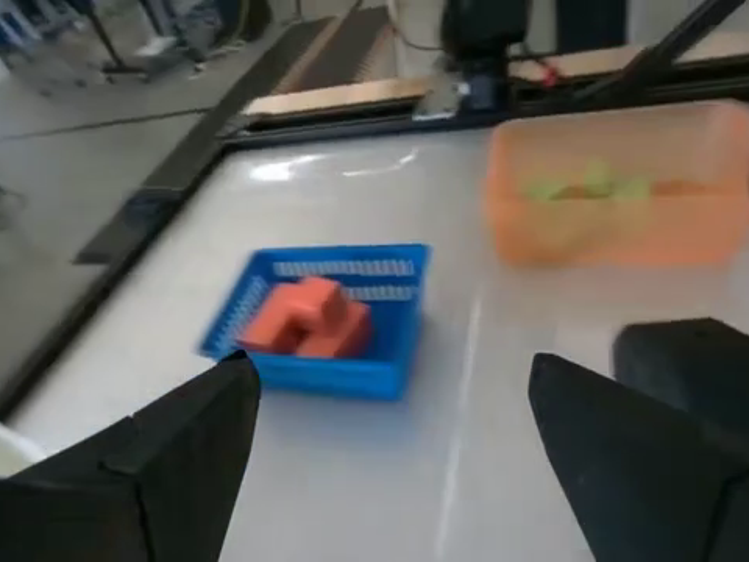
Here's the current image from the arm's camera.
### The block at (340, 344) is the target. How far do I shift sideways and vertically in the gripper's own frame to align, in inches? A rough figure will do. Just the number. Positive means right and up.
[-1, -4]

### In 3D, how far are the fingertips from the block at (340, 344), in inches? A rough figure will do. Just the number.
10

